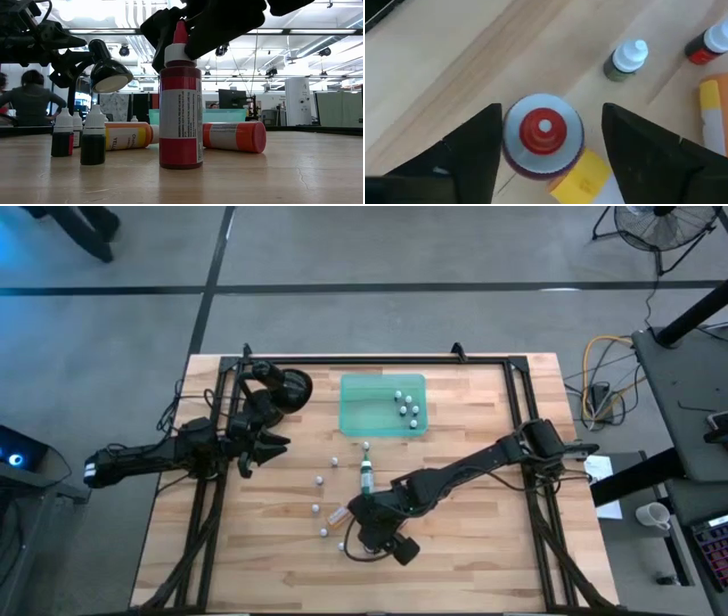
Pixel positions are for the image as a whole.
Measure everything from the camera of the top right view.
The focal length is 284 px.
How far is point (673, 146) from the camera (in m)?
0.07
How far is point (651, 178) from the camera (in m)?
0.07
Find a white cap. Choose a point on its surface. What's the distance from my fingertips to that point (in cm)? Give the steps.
Where the fingertips would meet: pixel (560, 120), depth ≈ 10.9 cm
White cap: pixel (516, 136), depth ≈ 9.4 cm
Ahead = object depth − fingertip depth = 9.4 − 10.9 = -1.5 cm
Right of the fingertips ≈ -1.6 cm
Down from the fingertips ≈ 0.3 cm
Straight-line distance = √(ahead² + right² + down²) = √((-1.5)² + (-1.6)² + 0.3²) = 2.2 cm
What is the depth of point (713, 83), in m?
0.17
